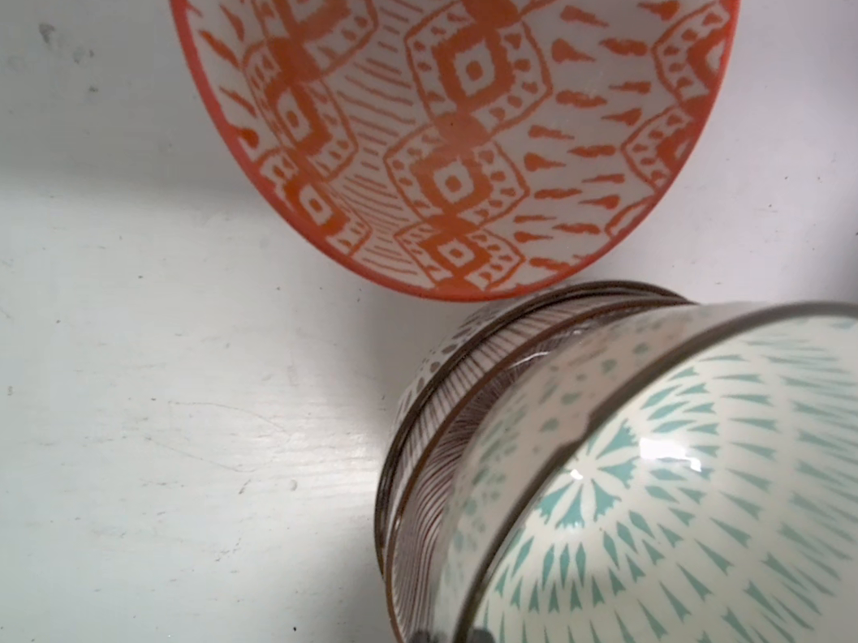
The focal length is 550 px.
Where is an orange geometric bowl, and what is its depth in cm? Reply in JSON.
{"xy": [458, 40], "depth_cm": 15.2}
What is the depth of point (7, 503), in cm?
16.3
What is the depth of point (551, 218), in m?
0.142
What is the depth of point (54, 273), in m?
0.148
